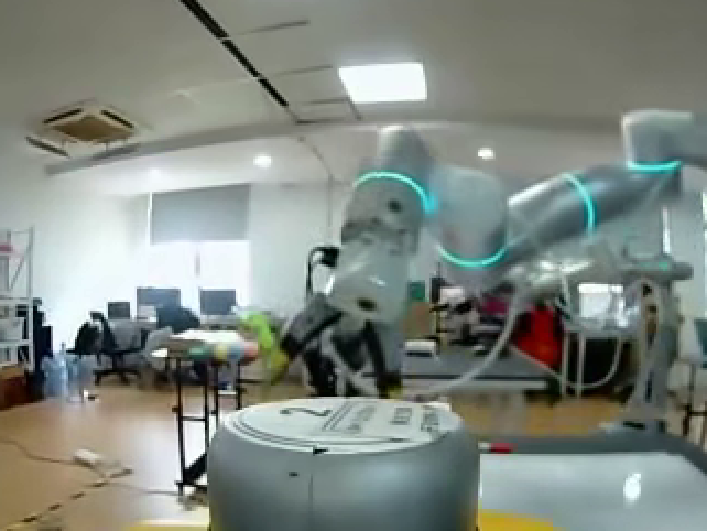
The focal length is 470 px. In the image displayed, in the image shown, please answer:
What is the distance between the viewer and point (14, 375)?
3.415m

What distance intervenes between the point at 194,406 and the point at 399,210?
372.9 cm

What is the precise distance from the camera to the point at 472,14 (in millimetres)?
2381

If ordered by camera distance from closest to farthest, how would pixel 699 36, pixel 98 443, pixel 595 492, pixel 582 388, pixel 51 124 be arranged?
pixel 595 492
pixel 699 36
pixel 98 443
pixel 51 124
pixel 582 388

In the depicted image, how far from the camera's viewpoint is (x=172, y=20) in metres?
2.331

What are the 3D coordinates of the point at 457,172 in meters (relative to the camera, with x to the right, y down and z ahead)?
(0.137, -0.125, 0.604)

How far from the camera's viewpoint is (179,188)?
5.368m

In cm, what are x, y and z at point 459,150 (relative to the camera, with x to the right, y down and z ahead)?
(104.8, -115.8, 449.3)

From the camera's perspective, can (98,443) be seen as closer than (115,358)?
Yes

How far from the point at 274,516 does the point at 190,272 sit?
5.491 meters

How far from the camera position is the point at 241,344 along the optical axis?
2202mm

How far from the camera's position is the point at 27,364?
3.819 meters

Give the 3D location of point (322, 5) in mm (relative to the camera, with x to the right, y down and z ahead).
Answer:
(-171, -1483, 2351)

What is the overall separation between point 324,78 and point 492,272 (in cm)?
303.5

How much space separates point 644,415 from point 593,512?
196.1 centimetres

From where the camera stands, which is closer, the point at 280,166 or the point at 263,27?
the point at 263,27

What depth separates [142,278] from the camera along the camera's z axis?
5.319m

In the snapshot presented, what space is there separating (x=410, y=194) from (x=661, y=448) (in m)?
0.636

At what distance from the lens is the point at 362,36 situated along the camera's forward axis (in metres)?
2.691

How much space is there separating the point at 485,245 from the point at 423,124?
361.2cm

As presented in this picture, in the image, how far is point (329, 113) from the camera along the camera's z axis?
3.963 metres

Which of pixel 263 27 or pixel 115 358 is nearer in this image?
pixel 263 27

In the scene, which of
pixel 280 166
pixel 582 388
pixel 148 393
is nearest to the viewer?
pixel 582 388
